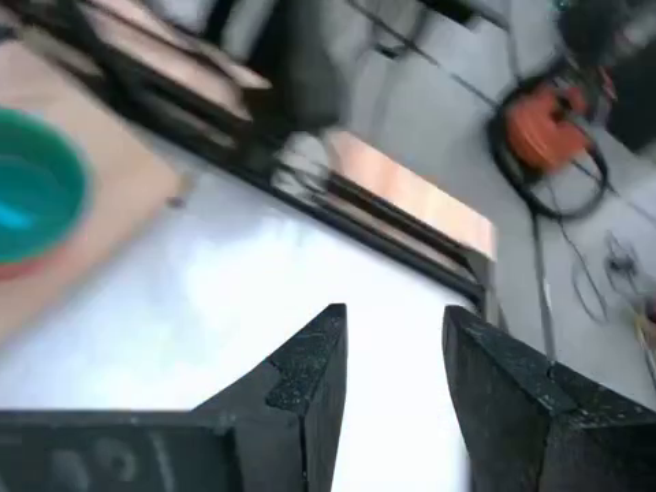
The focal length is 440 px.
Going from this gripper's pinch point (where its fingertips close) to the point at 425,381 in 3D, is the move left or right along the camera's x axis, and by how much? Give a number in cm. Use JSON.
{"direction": "right", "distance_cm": 10.3}

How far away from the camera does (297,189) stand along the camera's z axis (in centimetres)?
55.6

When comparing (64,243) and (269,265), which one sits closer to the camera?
(64,243)

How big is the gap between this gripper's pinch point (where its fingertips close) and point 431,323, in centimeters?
49.2

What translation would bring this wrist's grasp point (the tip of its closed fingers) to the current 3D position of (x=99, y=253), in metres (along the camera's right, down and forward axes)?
(-0.208, -0.013, 0.270)

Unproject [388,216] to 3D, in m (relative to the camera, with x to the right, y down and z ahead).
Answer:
(0.086, -0.041, 0.615)

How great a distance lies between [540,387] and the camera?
0.208 feet

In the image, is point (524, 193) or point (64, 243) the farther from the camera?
point (524, 193)

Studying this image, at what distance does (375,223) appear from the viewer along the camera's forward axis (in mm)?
599

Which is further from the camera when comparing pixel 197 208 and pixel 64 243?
pixel 197 208

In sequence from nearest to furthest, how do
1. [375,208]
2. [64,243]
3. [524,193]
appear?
[64,243]
[375,208]
[524,193]

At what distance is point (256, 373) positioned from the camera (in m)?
0.071

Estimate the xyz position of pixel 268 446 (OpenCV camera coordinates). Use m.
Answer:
(-0.006, 0.021, 0.045)

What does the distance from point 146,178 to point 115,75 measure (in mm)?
129

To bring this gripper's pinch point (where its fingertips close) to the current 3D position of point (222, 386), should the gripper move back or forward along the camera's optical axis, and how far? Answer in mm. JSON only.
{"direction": "forward", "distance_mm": 304}

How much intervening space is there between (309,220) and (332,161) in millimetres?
112

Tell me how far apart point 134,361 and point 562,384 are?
38.6 cm

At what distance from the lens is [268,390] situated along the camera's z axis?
6.4 centimetres

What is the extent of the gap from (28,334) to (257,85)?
303mm

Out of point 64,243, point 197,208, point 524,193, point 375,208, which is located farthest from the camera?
point 524,193

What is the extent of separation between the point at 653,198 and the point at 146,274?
4.031 m

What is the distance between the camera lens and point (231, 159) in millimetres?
522

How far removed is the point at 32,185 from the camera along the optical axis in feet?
1.150

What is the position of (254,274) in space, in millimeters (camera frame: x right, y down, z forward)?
(-78, 30, 481)

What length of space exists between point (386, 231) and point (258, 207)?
0.180 m

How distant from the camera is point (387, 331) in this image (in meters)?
0.536

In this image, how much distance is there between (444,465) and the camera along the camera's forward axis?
494 millimetres
